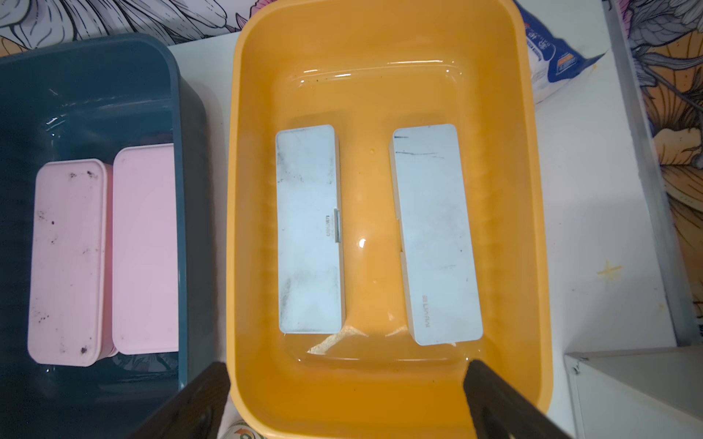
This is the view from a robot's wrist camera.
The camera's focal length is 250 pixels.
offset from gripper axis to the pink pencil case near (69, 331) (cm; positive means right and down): -29, 12
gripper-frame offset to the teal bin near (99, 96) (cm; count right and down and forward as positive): -30, -9, 27
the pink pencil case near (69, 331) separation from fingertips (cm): 34
